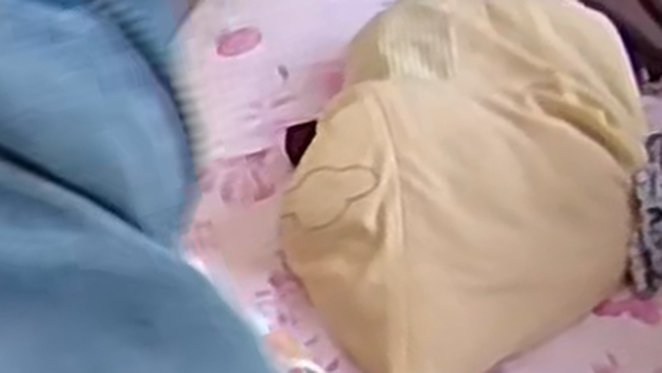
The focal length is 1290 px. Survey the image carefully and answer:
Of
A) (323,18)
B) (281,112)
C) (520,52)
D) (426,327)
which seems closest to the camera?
(426,327)

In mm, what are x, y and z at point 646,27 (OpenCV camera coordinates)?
(303, -152, 1249)

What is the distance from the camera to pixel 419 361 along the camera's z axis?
911 mm

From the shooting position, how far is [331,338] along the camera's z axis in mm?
976

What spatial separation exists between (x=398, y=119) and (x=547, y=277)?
16.9 cm

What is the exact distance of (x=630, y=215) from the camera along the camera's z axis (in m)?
0.998

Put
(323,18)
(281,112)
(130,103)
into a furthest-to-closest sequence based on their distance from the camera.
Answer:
(323,18), (281,112), (130,103)

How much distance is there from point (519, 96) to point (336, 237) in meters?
0.203

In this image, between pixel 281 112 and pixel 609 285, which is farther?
pixel 281 112

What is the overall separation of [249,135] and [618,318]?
1.360 feet

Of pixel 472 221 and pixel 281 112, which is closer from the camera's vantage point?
pixel 472 221

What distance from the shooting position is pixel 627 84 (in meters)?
1.107

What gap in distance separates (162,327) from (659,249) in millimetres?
814

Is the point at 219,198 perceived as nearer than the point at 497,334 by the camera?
No

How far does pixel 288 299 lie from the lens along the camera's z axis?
1019mm

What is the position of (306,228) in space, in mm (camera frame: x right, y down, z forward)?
(-19, 32, 995)

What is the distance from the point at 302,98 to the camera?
129.9 cm

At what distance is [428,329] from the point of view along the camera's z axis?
925 millimetres

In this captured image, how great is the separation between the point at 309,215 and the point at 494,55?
0.263 m

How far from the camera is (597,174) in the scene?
39.34 inches

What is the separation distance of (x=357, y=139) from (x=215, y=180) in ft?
0.810

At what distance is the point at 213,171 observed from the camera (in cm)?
121.2

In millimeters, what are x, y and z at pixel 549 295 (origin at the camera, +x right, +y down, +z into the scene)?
(161, 81, 953)
